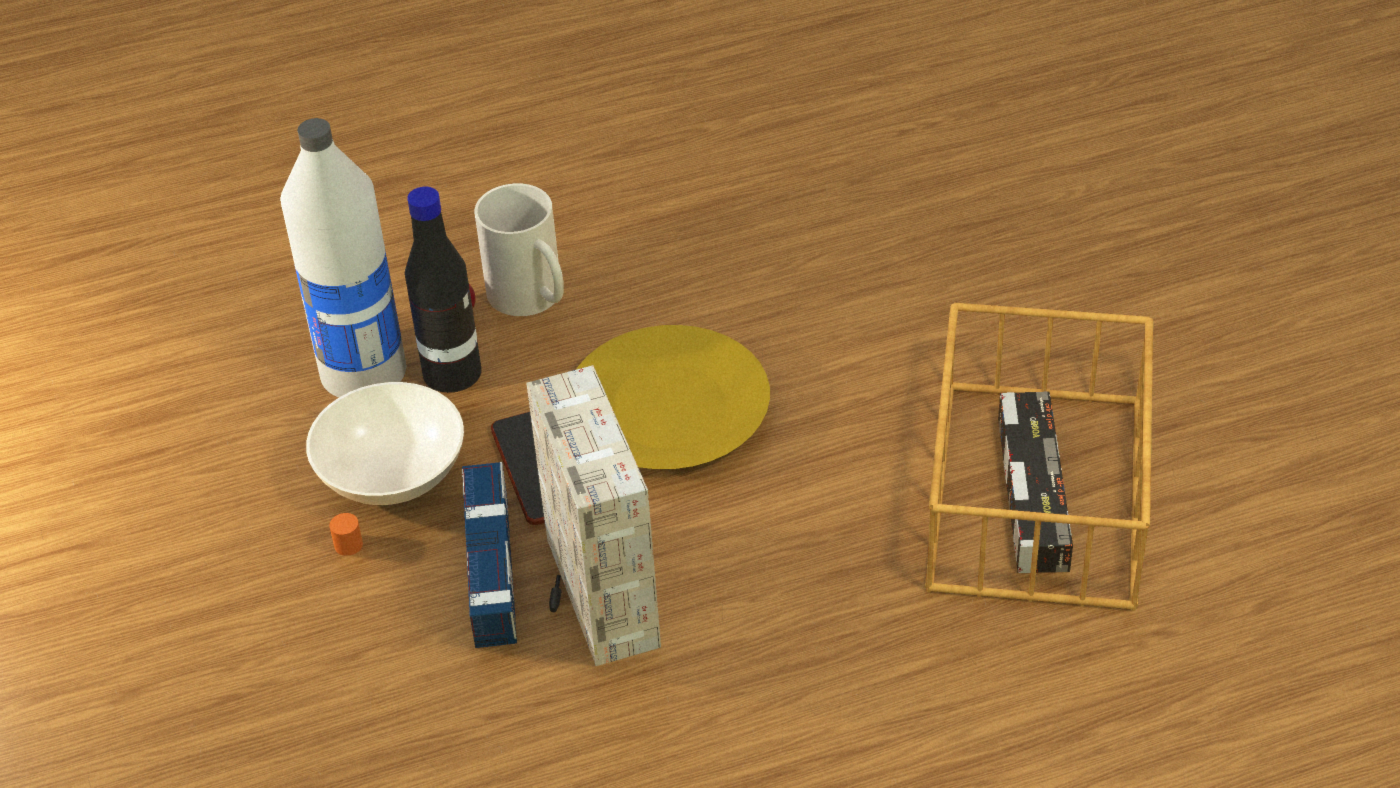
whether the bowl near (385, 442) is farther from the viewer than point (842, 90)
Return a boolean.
False
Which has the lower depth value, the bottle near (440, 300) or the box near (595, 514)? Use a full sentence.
Between the box near (595, 514) and the bottle near (440, 300), the nearer to the camera turns out to be the box.
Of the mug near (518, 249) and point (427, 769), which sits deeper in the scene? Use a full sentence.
Between the mug near (518, 249) and point (427, 769), the greater distance from the camera belongs to the mug near (518, 249).
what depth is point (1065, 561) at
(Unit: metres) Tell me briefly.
The depth of point (1065, 561) is 2.05 meters.
